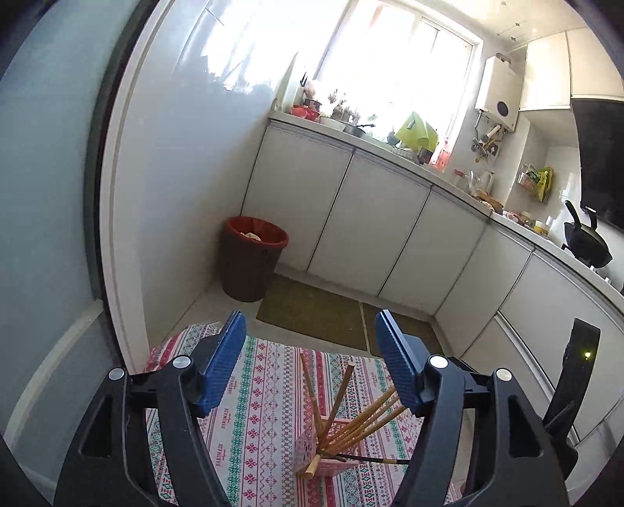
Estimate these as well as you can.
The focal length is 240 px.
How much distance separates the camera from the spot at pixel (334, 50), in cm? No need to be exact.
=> Roughly 127 centimetres.
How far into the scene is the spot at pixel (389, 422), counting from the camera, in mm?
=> 402 millimetres or so.
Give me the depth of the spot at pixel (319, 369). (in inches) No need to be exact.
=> Looks like 19 inches.
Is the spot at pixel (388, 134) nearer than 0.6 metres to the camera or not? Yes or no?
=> No.
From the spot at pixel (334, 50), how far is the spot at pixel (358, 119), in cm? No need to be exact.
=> About 61 centimetres.
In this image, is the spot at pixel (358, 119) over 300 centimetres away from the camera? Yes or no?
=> No.
